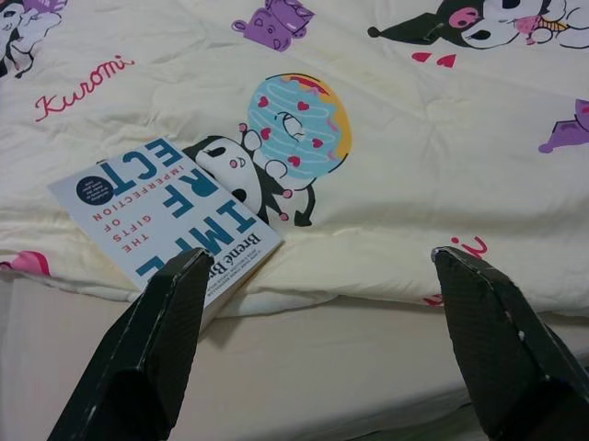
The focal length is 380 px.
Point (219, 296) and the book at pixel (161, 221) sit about 9.9 cm from each other.
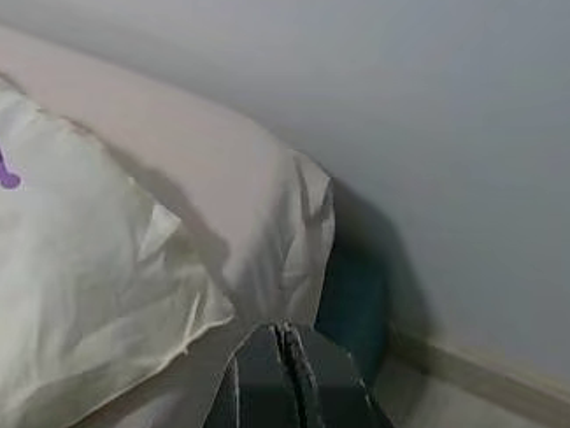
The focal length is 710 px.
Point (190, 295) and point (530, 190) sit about 27.2 cm from each other.
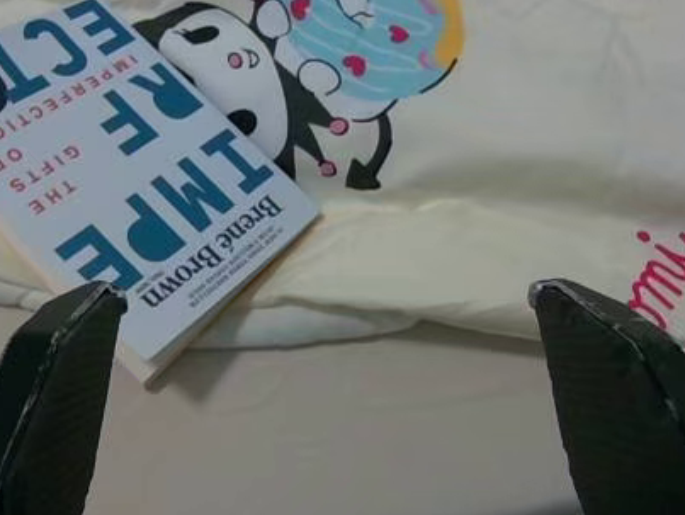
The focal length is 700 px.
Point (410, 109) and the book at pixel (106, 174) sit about 16.8 cm from each other.
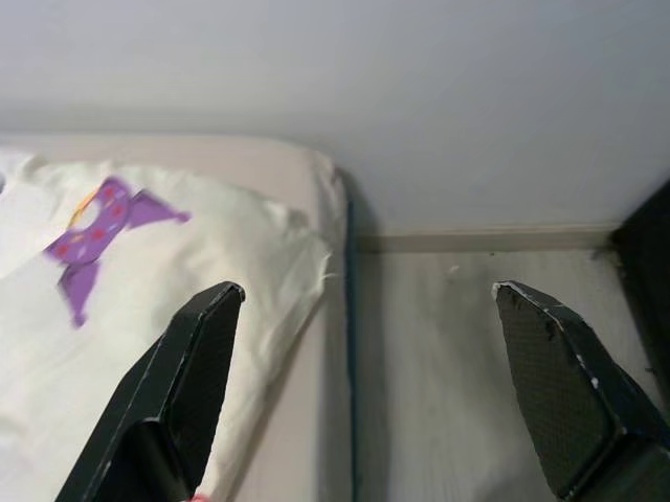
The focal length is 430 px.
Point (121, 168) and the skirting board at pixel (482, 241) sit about 64.1 cm from each other.
